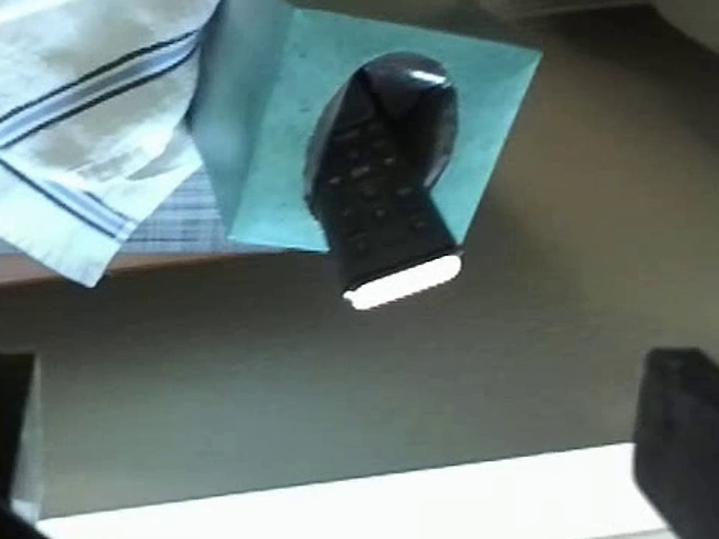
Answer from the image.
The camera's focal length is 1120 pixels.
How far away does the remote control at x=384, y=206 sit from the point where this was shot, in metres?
0.492 metres
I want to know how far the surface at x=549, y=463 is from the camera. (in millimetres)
666 millimetres
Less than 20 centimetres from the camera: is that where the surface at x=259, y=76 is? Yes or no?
No
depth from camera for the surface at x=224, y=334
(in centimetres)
72.8 centimetres
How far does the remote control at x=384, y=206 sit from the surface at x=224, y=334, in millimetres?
265 millimetres
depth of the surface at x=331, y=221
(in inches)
19.5 inches
